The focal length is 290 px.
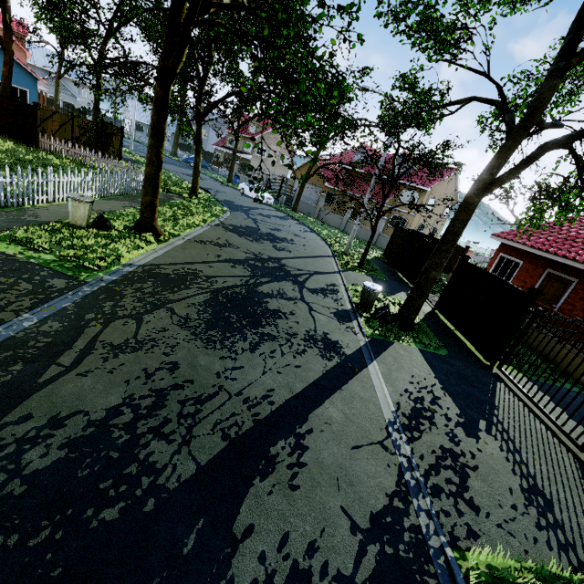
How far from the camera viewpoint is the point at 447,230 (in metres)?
8.90

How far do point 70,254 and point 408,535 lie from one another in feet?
29.7

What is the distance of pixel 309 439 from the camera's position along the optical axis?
4.61 meters

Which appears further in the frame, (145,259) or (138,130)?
(138,130)

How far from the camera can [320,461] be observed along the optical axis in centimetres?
431

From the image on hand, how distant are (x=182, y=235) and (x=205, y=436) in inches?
371

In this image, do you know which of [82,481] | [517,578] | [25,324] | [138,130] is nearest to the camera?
[82,481]

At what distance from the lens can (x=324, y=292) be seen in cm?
1102

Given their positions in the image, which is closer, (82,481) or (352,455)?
(82,481)

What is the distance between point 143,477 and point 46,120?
22.4 m

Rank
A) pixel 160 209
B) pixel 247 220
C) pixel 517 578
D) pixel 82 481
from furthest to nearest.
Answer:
pixel 247 220 → pixel 160 209 → pixel 517 578 → pixel 82 481

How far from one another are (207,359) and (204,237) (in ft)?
27.1

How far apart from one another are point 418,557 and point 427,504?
832mm

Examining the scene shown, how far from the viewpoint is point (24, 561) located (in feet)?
8.20

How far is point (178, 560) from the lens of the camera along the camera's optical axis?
281cm

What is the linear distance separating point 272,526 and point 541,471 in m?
5.34

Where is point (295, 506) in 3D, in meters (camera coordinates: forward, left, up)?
(3.61, -0.04, -2.65)

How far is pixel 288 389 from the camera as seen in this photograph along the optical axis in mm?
5516

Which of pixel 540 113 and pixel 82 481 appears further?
pixel 540 113

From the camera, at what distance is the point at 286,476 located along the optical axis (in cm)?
392

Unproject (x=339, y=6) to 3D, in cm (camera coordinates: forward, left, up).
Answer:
(527, -86, 514)

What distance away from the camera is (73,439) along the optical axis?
11.6 ft

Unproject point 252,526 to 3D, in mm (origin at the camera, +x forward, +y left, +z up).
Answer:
(3264, 444, -2626)
